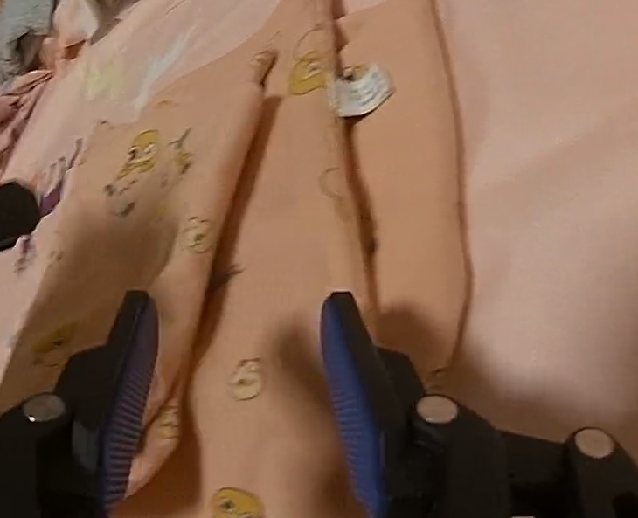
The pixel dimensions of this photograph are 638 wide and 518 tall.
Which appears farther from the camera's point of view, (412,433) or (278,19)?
(278,19)

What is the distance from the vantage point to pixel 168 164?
0.770 ft

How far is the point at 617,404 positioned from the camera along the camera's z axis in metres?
0.109

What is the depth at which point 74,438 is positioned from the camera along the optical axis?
0.076 metres

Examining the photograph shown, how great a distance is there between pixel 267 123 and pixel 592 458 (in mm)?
172

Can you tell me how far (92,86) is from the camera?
441 mm

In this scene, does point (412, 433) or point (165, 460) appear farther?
point (165, 460)

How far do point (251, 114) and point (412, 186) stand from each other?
7.8 cm

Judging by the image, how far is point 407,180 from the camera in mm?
168

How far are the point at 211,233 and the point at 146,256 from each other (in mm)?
39

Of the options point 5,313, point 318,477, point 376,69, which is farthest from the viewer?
point 5,313

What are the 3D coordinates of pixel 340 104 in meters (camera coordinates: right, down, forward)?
(0.008, -0.055, 0.188)

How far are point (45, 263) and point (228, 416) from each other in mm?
279

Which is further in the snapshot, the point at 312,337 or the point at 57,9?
the point at 57,9

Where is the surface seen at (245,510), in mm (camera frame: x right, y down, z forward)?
(-19, 74, 144)

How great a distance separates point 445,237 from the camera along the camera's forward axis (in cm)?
15.3

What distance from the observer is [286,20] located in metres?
0.240

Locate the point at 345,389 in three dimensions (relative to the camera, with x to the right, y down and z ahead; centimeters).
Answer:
(0.6, 2.5, 10.2)

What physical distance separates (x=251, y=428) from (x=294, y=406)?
16 mm

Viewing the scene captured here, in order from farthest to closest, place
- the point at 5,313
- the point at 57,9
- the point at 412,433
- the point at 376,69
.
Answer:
the point at 57,9 → the point at 5,313 → the point at 376,69 → the point at 412,433

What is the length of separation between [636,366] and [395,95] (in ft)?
0.400

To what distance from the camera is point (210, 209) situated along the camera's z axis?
192 millimetres

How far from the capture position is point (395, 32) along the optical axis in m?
0.190
